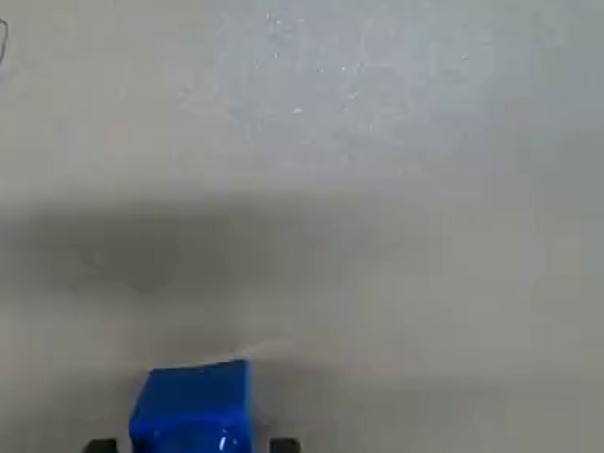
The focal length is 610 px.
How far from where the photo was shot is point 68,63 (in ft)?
0.553

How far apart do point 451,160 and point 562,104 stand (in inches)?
1.36

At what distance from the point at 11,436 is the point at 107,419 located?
3.1 cm

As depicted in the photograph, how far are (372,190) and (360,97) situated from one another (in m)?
0.027

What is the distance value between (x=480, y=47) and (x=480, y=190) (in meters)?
0.040

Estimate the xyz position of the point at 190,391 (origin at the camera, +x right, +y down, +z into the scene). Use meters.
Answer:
(-0.031, 0.046, 0.164)

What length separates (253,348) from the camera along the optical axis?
18.2cm

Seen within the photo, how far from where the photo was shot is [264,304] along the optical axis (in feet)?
0.594

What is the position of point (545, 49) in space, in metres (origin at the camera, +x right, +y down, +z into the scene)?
(0.067, -0.049, 0.180)

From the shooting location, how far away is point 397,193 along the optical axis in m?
0.181

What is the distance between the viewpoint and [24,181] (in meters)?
0.171

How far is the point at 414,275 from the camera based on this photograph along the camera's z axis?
0.603ft

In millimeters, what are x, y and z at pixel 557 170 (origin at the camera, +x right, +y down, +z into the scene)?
(73, -16, 184)

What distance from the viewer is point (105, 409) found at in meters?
0.180

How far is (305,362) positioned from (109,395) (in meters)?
0.061

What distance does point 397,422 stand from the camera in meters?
0.189

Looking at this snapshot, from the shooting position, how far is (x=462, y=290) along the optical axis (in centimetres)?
18.6

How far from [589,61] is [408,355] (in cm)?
9.7
